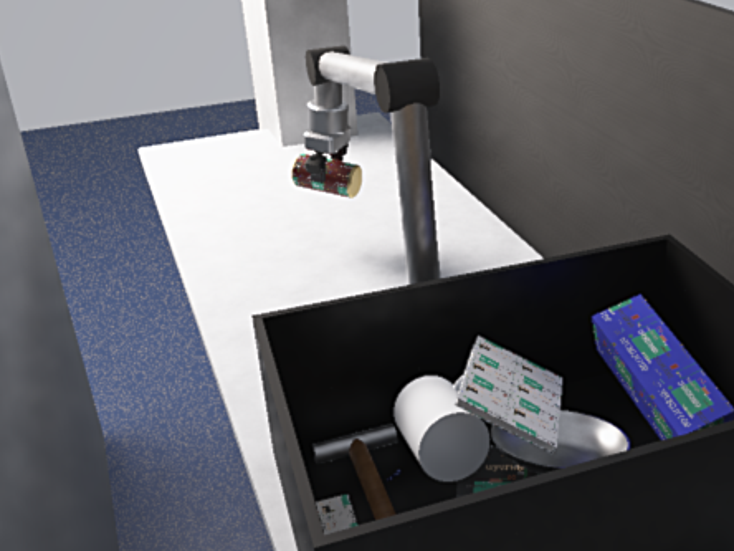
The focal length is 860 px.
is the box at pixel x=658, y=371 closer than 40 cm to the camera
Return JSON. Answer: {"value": false}
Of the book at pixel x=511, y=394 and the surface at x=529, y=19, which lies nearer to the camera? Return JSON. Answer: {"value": "book at pixel x=511, y=394"}
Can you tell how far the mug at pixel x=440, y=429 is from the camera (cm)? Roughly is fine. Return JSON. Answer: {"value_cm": 97}
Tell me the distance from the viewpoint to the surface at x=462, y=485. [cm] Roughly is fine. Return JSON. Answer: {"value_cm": 99}
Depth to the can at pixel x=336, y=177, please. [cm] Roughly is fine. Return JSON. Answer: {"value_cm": 162}
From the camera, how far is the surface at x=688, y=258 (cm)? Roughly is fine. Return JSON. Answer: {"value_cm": 115}
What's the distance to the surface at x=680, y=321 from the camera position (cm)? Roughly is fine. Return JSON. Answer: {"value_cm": 120}
